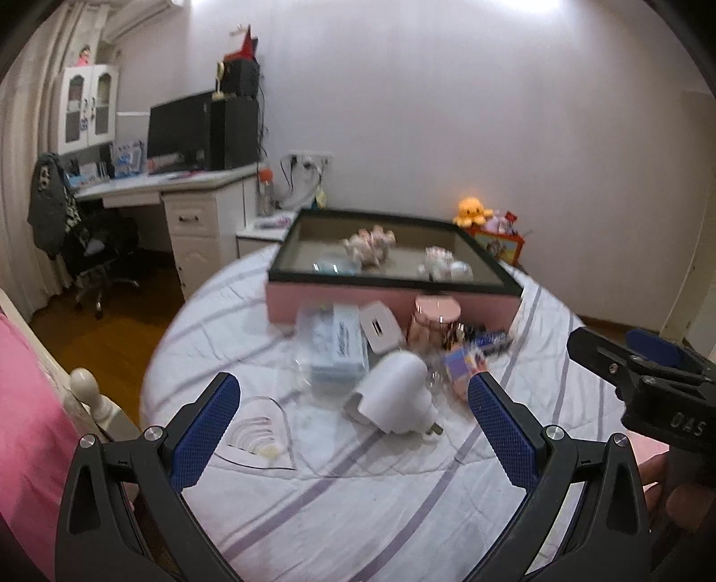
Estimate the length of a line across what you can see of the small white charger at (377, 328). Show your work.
True span ≈ 2.9 cm
Endpoints: (364, 334), (396, 321)
Span in pixels = √((396 − 364)² + (334 − 321)²) = 35 px
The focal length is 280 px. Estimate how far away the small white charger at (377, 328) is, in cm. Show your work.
Distance from the camera = focal length × true span ÷ span in pixels = 280 × 2.9 ÷ 35 = 23.2 cm
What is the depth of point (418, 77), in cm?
104.5
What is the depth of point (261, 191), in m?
1.342
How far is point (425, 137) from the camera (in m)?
1.211
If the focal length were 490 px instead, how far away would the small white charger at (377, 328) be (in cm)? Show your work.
Distance from the camera = focal length × true span ÷ span in pixels = 490 × 2.9 ÷ 35 = 40.6 cm
